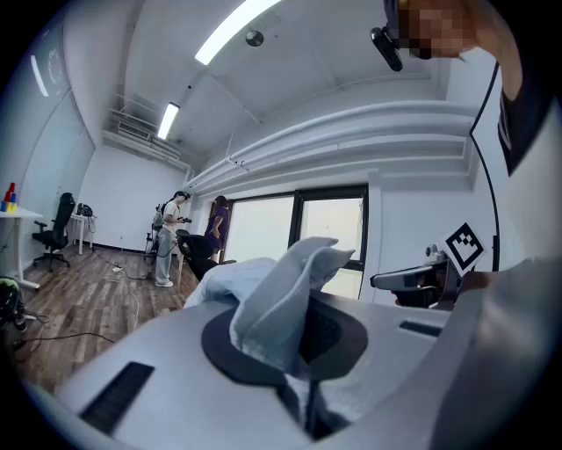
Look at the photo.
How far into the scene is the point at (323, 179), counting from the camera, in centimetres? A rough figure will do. The point at (323, 179) sits about 146 centimetres away.
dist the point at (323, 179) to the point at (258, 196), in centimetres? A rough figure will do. ~132 centimetres
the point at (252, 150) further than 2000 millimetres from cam no
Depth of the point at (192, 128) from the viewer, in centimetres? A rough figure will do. It's 254 centimetres away.
